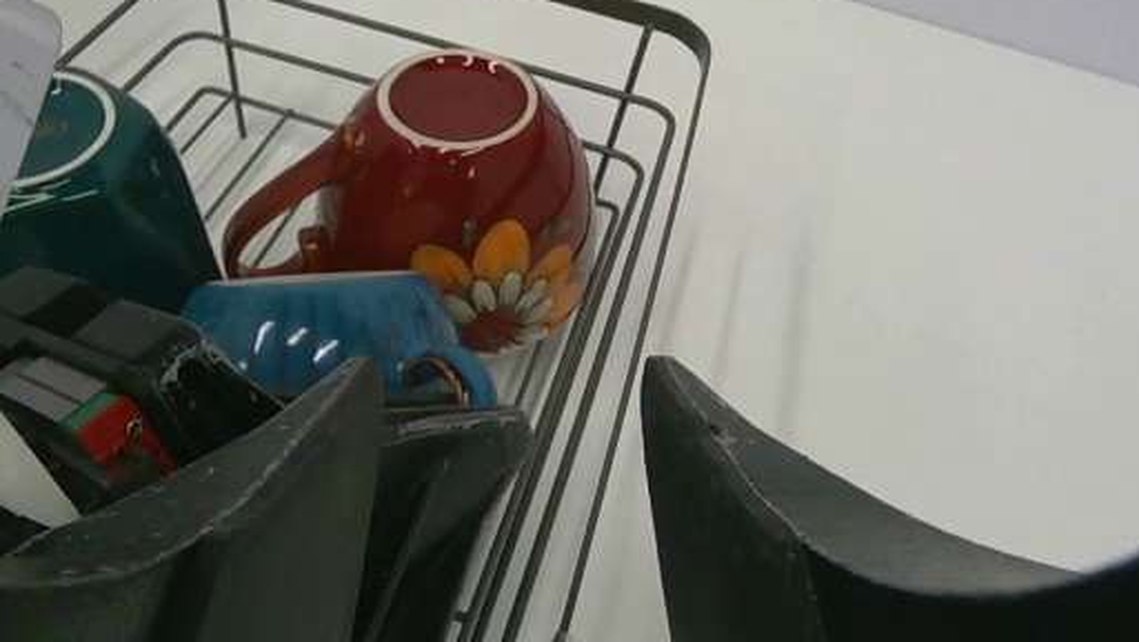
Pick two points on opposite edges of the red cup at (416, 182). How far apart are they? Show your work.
Physical span: about 10.6 cm
Opposite edges: (312, 151), (591, 234)
Span in pixels = sqrt((591 - 312)^2 + (234 - 151)^2) = 291 px
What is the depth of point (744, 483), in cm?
9.1
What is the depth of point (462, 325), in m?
0.307
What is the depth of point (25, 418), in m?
0.117
